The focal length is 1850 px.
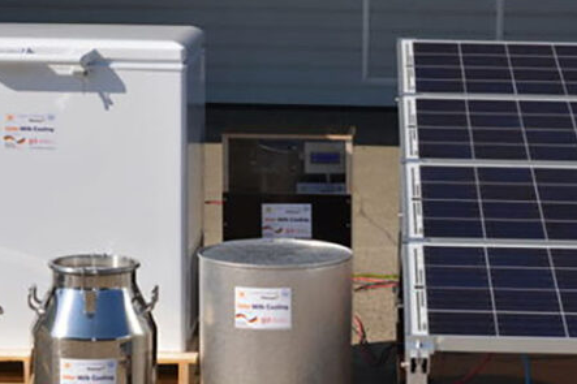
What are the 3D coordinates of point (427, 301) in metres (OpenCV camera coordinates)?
(0.46, 0.36, 6.15)

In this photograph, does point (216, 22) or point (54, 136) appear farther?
point (216, 22)

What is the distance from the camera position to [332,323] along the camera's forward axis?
21.8ft

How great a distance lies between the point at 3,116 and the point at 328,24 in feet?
34.0

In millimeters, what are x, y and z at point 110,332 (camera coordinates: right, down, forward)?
(-633, 500, 6622)

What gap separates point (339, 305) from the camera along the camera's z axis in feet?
22.0

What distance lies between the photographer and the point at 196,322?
7624 millimetres

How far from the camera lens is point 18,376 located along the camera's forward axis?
7.48 m

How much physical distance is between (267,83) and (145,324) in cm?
1093

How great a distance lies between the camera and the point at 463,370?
7737 mm

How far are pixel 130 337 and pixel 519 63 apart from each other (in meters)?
2.32

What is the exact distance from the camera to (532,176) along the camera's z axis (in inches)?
274

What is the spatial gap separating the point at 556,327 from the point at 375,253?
5257mm

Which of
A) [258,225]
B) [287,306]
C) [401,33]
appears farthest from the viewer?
[401,33]

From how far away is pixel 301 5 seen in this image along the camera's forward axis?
688 inches

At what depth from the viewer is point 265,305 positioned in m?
6.55

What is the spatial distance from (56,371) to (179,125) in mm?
1143

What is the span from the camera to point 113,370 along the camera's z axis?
21.7ft

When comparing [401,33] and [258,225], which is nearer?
[258,225]

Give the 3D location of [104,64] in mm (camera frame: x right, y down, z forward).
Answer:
(-707, -492, 7216)

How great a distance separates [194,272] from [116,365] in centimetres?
104

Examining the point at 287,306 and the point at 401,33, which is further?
the point at 401,33

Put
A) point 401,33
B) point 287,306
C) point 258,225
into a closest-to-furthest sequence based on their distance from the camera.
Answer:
point 287,306 → point 258,225 → point 401,33
